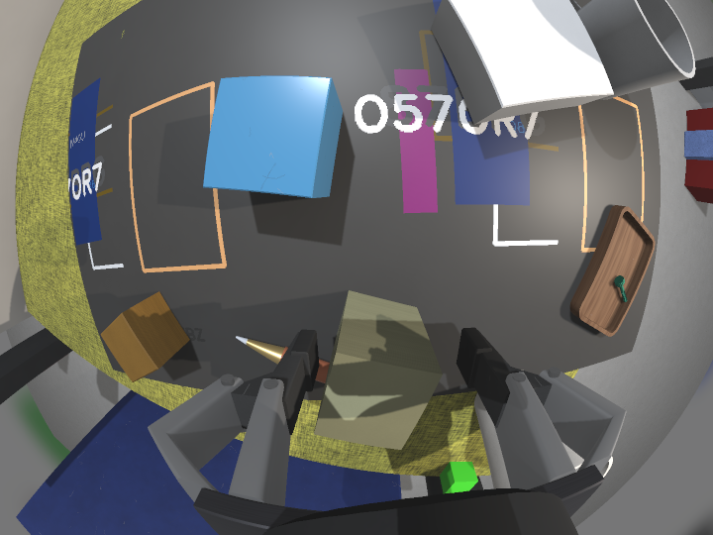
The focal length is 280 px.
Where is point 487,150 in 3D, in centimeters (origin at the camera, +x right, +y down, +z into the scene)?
(7.9, -7.1, 14.4)

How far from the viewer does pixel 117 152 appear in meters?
0.150

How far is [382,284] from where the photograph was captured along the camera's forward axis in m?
0.169

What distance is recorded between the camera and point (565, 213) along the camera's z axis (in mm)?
150

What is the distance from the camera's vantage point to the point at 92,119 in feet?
0.464

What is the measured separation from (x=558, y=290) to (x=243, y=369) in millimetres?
243

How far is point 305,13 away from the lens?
4.88 inches

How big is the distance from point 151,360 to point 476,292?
221 mm

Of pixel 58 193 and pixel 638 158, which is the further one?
pixel 58 193

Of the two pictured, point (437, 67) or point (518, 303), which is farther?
point (518, 303)

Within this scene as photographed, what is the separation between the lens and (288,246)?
165mm

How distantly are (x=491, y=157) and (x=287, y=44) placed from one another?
14.5cm

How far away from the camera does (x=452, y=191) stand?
6.00 inches

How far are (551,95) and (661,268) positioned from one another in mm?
1930

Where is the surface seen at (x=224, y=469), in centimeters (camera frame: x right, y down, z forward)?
(-28.8, 43.9, 44.6)

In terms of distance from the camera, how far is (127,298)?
0.601 feet

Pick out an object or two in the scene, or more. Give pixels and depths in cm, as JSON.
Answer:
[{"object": "tray", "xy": [619, 263], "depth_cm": 15.3}, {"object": "box", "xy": [519, 55], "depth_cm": 9.3}, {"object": "block", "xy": [377, 374], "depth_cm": 10.5}]
